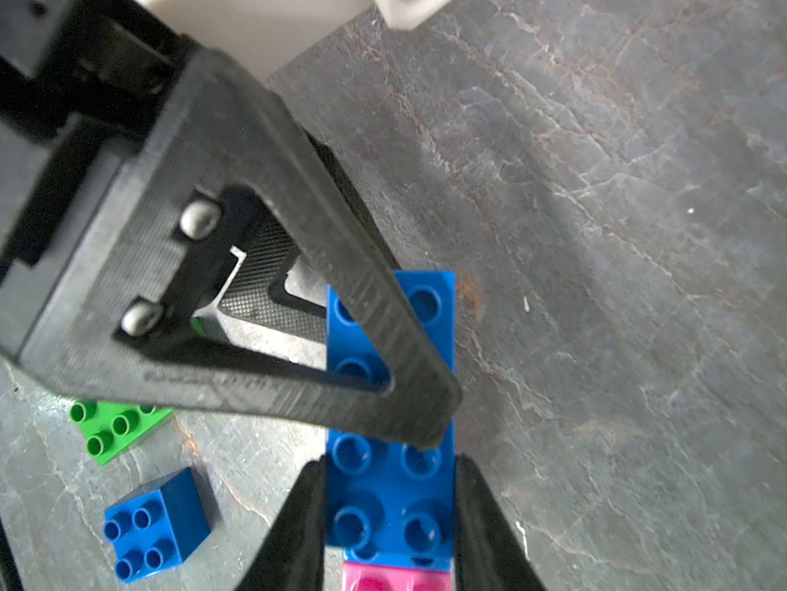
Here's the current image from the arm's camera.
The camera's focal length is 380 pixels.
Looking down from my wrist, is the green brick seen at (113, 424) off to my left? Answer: yes
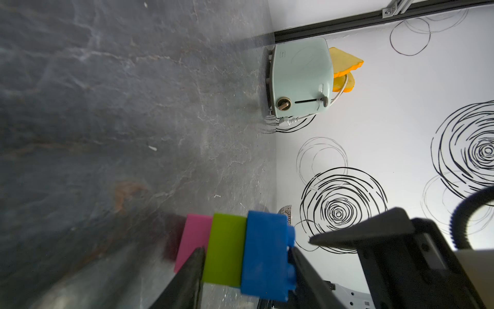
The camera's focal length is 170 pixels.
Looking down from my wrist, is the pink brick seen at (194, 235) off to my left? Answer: yes
